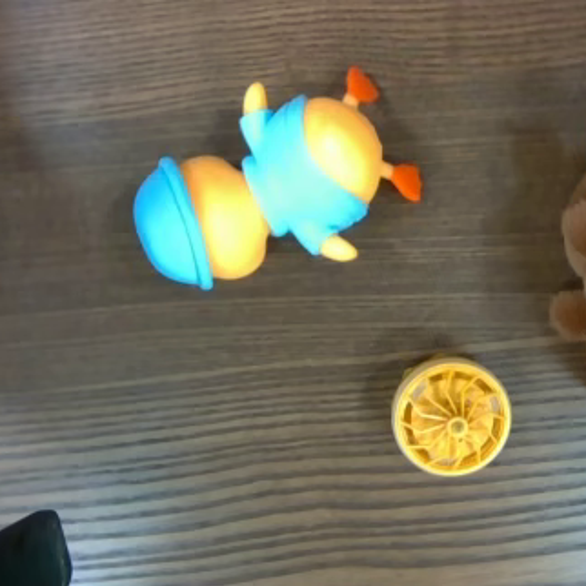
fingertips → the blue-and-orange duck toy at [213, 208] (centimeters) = 16.3
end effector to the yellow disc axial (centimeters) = 14.3
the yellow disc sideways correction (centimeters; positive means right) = +3.6
